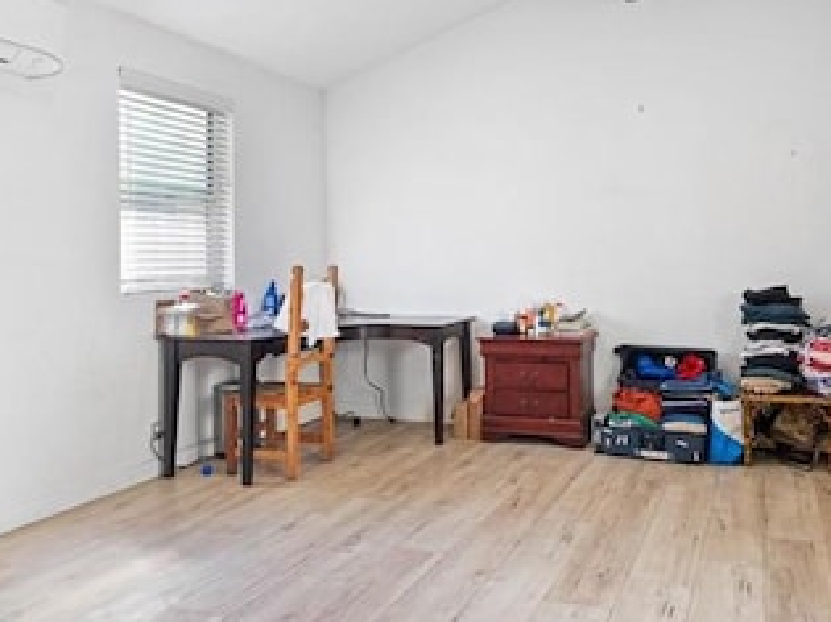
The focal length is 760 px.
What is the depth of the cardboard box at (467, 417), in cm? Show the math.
Opposite edges: (473, 389), (469, 440)
True span ≈ 34.0 cm
Apparent span = sqrt((473 - 469)^2 + (440 - 389)^2) = 51 px
Distance from the camera = focal length * true span / apparent span = 760 * 34.0 / 51 = 506.7 cm
